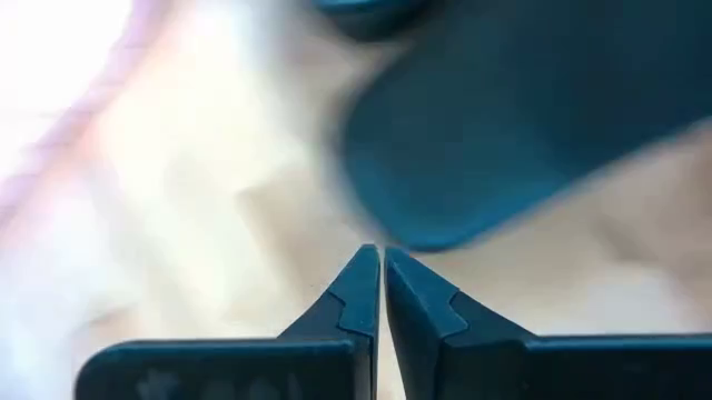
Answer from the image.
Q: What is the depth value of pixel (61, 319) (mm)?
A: It's 203 millimeters away.
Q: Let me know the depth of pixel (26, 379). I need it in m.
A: Roughly 0.209 meters.
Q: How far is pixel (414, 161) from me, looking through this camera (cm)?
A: Pixel (414, 161) sits about 15.4 centimeters away.
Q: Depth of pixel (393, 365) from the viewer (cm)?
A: It's about 16.2 centimeters away.
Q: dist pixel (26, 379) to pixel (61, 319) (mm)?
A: About 44 millimeters, straight-line.
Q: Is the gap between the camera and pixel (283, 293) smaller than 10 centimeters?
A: No.
